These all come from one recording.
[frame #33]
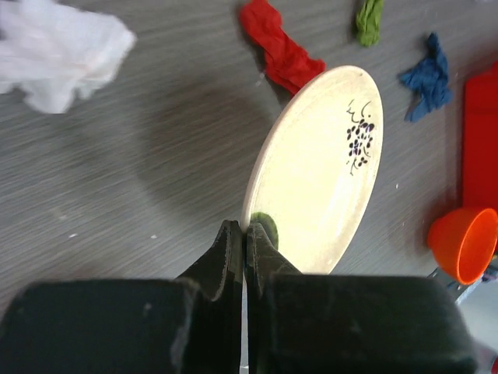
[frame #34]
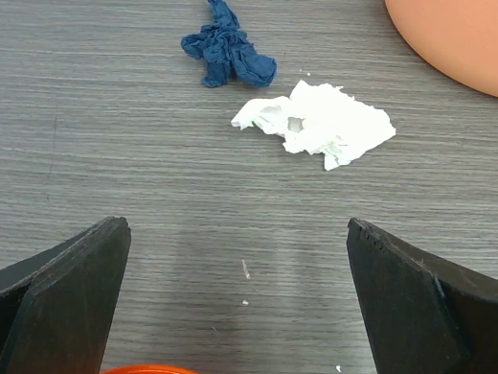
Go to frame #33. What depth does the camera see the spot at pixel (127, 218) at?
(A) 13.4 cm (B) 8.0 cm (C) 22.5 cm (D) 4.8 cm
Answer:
C
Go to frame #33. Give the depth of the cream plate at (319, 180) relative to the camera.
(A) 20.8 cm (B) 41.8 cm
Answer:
A
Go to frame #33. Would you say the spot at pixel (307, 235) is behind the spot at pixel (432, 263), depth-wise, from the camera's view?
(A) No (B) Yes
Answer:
A
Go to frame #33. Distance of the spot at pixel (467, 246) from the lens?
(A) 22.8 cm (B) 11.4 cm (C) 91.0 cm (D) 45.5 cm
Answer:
D
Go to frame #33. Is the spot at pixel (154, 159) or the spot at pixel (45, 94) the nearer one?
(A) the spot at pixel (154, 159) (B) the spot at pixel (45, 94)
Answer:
B
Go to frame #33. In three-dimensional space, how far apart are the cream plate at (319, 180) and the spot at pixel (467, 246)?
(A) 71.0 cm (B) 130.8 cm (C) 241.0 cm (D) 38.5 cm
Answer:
D
